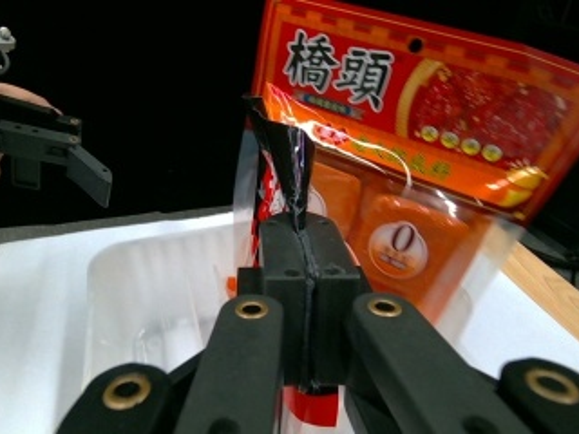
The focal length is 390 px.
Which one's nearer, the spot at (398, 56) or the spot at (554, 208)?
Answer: the spot at (398, 56)
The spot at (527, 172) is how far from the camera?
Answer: 22.1 cm
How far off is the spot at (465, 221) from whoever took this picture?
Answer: 23.5 cm
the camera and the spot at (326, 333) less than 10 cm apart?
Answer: yes
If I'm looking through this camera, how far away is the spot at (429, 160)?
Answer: 23.7 cm
